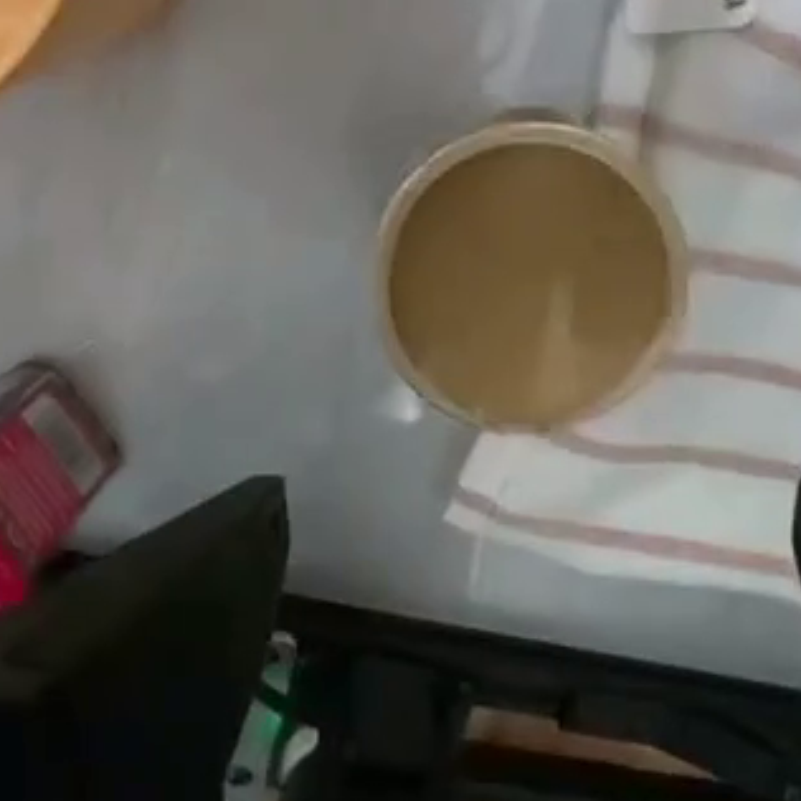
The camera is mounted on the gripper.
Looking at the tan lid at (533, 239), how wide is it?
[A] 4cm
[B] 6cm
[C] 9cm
B
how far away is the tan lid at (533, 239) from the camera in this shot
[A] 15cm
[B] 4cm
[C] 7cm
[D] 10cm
A
